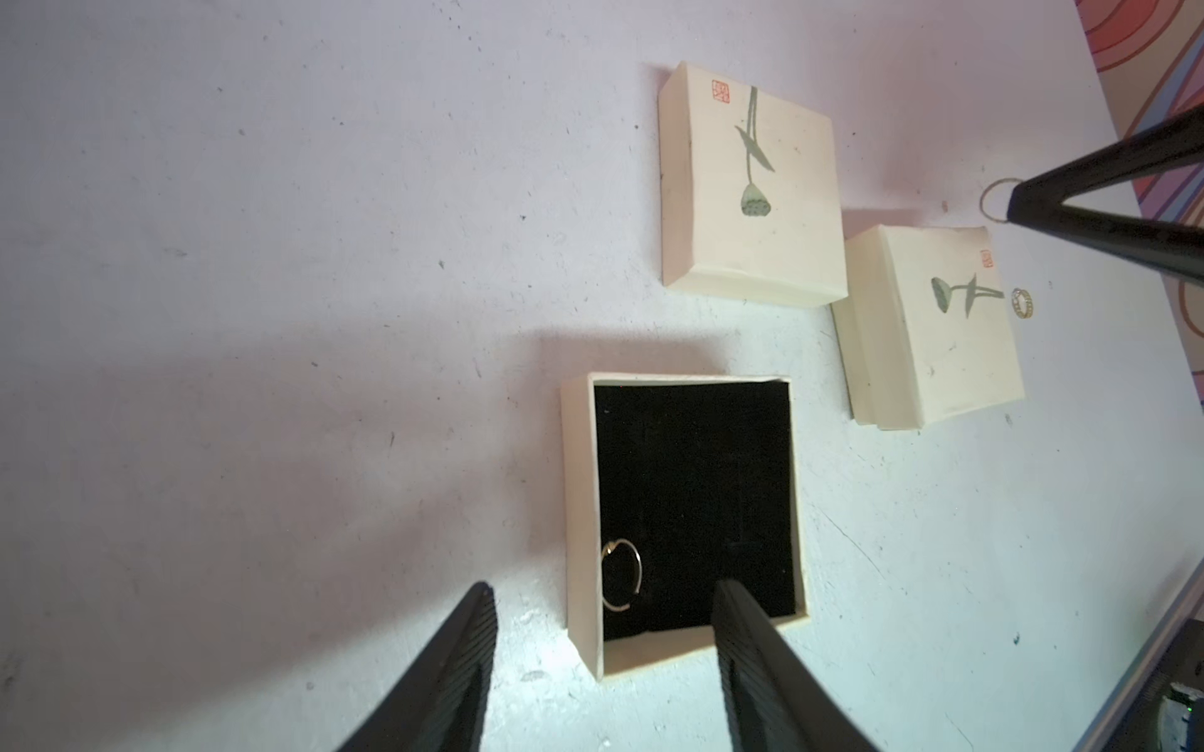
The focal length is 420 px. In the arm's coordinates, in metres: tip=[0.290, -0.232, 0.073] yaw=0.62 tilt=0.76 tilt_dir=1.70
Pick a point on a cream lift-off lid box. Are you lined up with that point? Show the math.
Cream lift-off lid box: at (580, 487)
Where the gripper would land, going straight down: (535, 552)
Offset right in the image ≈ 0.009 m
Offset up in the image ≈ 0.022 m
Image right, in the arm's axes = (cos(yaw), sin(yaw)) = (cos(0.62), sin(0.62)) = (0.814, 0.581)
Image up, in the arm's axes = (-sin(yaw), cos(yaw)) = (-0.581, 0.814)
Move = offset right × image right + offset up × image up = 0.009 × (0.814, 0.581) + 0.022 × (-0.581, 0.814) = (-0.005, 0.023) m
New position = tip + move = (0.290, -0.232) + (-0.005, 0.023) = (0.285, -0.209) m
Distance to move = √((-0.005)² + 0.023²) = 0.024 m
Lined up (within 0.02 m)? 0.024 ≥ 0.02, so no
